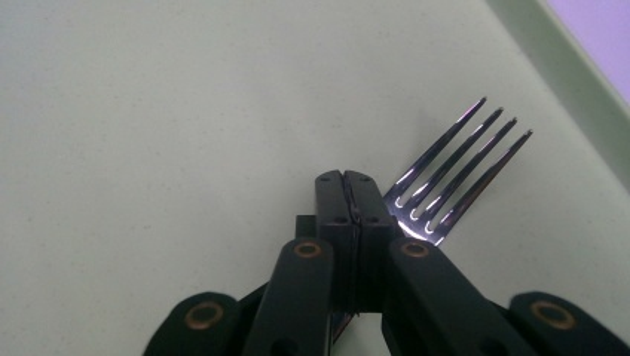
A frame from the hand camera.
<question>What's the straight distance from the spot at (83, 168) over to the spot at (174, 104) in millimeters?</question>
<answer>41 mm</answer>
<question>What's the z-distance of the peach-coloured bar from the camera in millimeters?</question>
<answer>This photo doesn't show any peach-coloured bar.</answer>
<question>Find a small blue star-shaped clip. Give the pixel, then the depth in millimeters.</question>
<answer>The camera can't see the small blue star-shaped clip from here.</answer>
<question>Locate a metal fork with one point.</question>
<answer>(455, 172)</answer>
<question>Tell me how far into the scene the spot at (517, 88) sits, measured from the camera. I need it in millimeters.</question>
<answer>123 mm</answer>
